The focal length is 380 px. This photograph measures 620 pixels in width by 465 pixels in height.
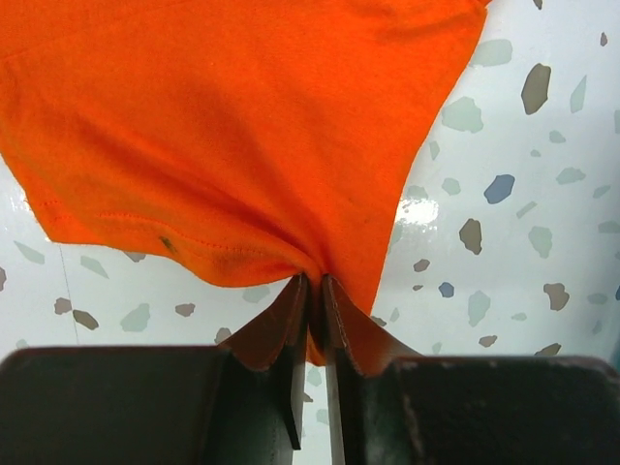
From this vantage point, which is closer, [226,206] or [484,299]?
[226,206]

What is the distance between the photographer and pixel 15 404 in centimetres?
3.1

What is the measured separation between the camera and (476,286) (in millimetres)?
199

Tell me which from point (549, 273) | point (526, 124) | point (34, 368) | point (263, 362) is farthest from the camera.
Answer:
point (549, 273)

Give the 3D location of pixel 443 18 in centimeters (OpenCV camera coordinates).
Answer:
(4.9, -8.6, 14.8)

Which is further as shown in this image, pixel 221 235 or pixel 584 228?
pixel 584 228

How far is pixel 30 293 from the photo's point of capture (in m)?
0.186

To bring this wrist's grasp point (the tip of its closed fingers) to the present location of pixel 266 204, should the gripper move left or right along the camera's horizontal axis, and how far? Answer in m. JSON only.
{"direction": "left", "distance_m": 0.020}

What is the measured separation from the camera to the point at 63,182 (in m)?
0.153

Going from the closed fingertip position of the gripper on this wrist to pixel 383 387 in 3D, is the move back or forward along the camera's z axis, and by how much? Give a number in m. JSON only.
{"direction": "back", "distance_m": 0.106}

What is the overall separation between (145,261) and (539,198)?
19.3 cm

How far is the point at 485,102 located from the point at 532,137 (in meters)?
0.029

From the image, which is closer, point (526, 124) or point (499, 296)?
point (526, 124)

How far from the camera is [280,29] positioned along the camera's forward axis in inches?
5.78

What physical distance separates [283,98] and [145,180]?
66 millimetres

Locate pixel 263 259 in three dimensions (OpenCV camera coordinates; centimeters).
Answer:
(-2.3, 0.9, 16.4)

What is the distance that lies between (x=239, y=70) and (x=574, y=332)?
222 millimetres

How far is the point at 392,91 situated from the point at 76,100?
0.127 m

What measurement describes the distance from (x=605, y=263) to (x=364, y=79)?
0.523 ft

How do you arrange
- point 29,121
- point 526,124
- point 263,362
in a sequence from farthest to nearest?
1. point 526,124
2. point 29,121
3. point 263,362

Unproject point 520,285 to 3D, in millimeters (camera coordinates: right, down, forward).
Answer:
(107, 25, 200)

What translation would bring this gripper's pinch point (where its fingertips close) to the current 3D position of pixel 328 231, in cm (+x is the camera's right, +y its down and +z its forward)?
(0.6, -2.1, 1.7)

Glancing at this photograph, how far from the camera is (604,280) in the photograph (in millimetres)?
202

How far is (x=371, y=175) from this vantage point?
0.545ft

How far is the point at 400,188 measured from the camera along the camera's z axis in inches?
6.68

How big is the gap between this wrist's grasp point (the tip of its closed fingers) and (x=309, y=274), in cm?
1.3

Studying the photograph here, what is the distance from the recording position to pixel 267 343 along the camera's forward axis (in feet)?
0.268
